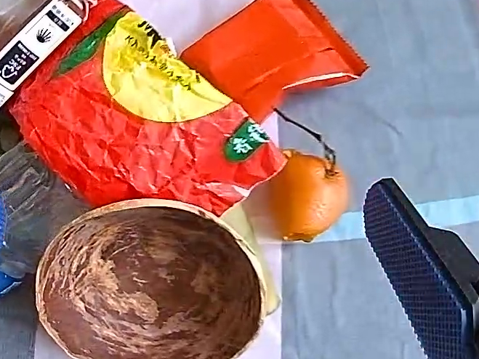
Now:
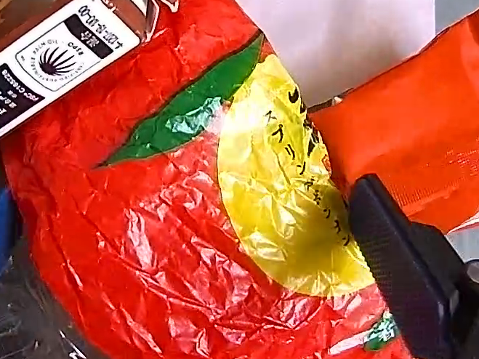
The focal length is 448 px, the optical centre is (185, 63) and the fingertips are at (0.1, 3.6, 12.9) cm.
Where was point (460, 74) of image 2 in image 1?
[274, 12]
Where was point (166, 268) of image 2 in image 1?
[80, 120]
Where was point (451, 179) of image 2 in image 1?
[276, 63]
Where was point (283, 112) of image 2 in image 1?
[135, 33]
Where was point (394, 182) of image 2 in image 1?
[238, 72]
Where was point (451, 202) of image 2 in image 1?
[279, 74]
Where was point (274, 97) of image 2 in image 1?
[129, 28]
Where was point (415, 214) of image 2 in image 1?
[256, 86]
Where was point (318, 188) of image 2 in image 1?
[160, 62]
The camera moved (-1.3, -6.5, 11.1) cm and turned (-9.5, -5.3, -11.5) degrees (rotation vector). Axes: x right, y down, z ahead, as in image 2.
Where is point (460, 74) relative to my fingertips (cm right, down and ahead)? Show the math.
Same point in image 1: (274, 12)
Lens distortion: too large to triangulate
Estimated depth ~ 14.1 cm
Right of the camera ~ 10.0 cm
Down from the camera ~ 0.4 cm
From the fingertips = (right, down, depth) - fingertips = (10.0, 0.4, 14.1) - (0.1, 3.6, 12.9) = (9.9, -3.2, 1.2) cm
Between the fingers? no
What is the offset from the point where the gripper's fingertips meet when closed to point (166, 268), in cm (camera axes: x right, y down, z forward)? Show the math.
Same point in image 1: (80, 120)
Lens distortion: large, but it mostly cancels out here
With the camera's turn undone = (80, 120) rotated by (9.5, 5.3, 11.5) degrees = (121, 28)
Shift in y = 28 - 268 = -240 px
Pixels from centre = 28 - 63 = -35 px
Depth = (focal length * move down - pixels from centre * move ahead) / shift = (448 * (-6.5) - (-35) * 11.1) / (-240) = (-2912 - (-388.5)) / (-240) = -2523.5 / (-240) = 10.5 cm
Right of the camera ~ -0.5 cm
Down from the camera ~ 5.2 cm
From the fingertips = (right, down, depth) - fingertips = (-0.5, 5.2, 10.5) - (0.1, 3.6, 12.9) = (-0.6, 1.6, -2.4) cm
Between the fingers? maybe
